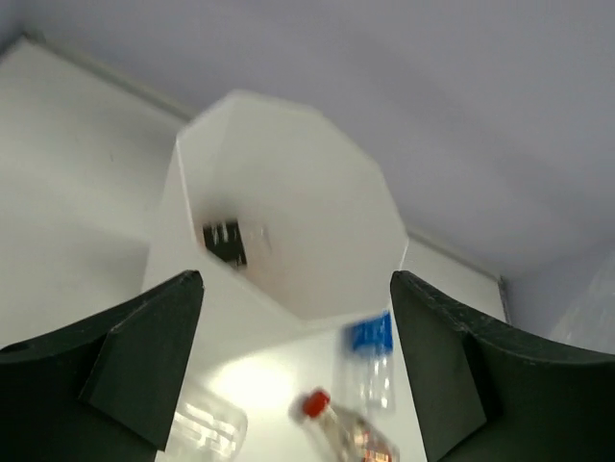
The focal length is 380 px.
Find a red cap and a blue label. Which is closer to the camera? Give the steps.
Red cap: at (319, 399), depth ≈ 50.7 cm
Blue label: at (375, 332), depth ≈ 58.5 cm
Comparison: 50.7 < 58.5
Closer: red cap
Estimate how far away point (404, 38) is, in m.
0.544
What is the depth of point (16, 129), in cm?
48.6
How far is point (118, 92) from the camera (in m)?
0.600
